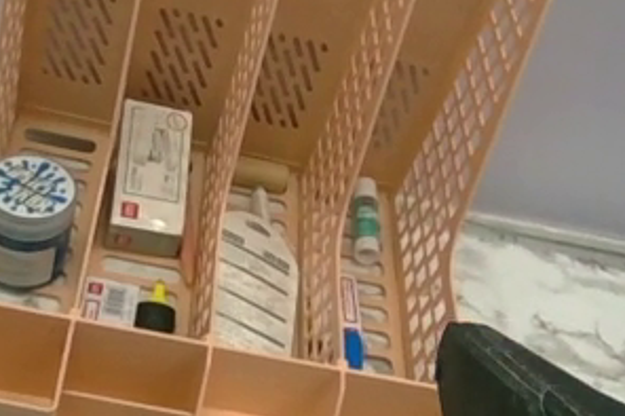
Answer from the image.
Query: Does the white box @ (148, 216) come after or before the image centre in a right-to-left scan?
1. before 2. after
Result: 2
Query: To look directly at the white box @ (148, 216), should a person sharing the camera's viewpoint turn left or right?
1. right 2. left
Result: 2
